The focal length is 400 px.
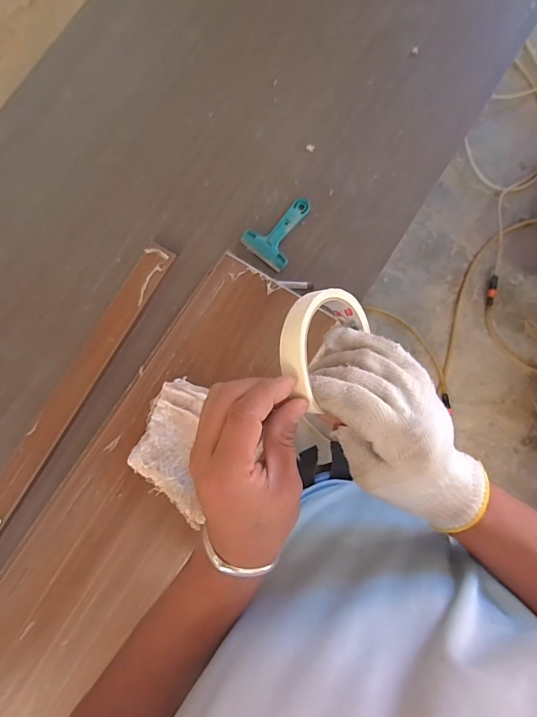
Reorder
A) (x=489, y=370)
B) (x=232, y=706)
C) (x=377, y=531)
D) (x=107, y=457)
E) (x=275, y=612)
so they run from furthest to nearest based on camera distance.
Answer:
1. (x=489, y=370)
2. (x=107, y=457)
3. (x=377, y=531)
4. (x=275, y=612)
5. (x=232, y=706)

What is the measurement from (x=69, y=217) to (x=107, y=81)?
298 millimetres

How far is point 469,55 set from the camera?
78.4 cm

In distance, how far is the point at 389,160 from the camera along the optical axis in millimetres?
776

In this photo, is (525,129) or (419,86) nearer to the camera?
(419,86)

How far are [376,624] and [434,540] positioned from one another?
11.6cm

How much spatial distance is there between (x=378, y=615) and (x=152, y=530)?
43.6cm

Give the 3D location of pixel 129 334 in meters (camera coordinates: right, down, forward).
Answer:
(-0.256, -0.045, 0.742)

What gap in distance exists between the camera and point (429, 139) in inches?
30.39

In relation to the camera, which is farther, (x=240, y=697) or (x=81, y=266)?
(x=81, y=266)

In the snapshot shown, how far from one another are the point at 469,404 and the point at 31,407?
1252mm

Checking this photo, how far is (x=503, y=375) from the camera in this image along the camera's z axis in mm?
1324

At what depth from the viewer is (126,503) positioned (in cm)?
62.8

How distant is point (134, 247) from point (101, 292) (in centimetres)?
10.8

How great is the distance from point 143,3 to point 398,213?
702 mm

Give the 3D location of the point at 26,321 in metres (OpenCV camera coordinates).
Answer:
(-0.454, -0.071, 0.753)

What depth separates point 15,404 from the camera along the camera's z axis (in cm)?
72.4

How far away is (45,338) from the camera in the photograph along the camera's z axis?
74.3 centimetres

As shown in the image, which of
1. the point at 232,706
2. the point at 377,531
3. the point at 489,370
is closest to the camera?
the point at 232,706

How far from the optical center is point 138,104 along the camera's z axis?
812 mm

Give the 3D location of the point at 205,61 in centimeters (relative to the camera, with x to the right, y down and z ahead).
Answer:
(-12.7, -60.3, 79.7)

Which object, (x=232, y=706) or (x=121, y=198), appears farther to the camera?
(x=121, y=198)

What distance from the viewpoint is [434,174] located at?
30.07 inches
